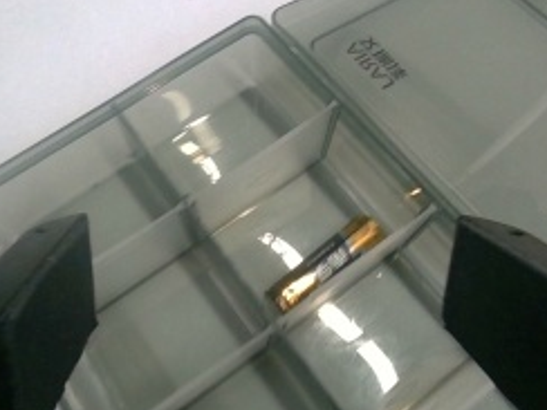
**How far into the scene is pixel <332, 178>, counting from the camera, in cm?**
20.5 centimetres

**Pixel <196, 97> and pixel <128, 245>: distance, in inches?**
3.6 inches

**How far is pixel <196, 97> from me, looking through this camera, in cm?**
21.9 centimetres

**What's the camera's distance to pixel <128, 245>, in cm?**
15.1 centimetres

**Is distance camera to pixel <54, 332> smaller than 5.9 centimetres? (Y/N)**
N

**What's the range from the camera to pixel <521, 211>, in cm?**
20.4 centimetres

